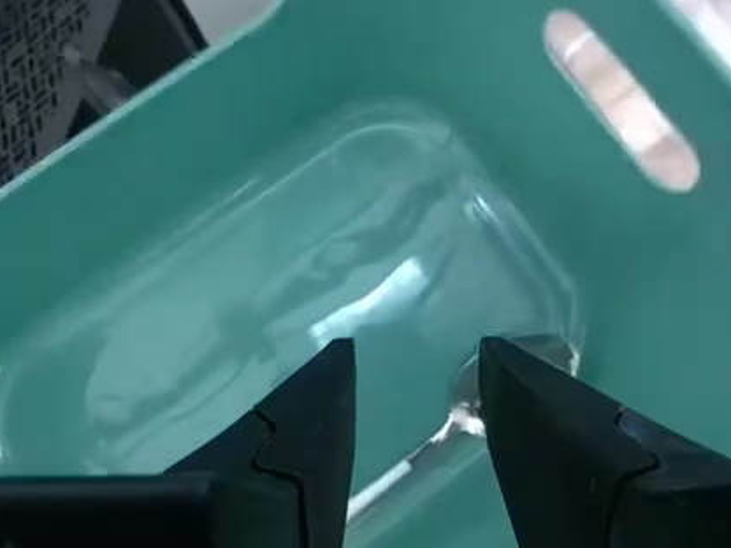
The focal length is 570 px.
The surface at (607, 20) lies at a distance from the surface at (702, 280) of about 7 centimeters.
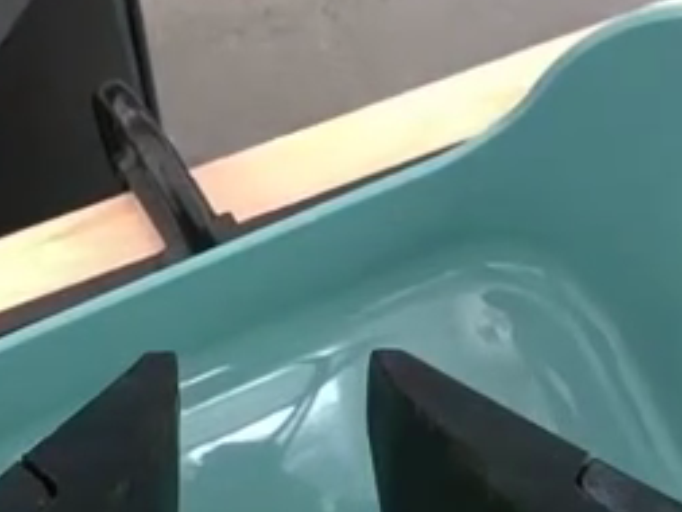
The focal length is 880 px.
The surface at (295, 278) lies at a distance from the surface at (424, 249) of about 5 centimeters.
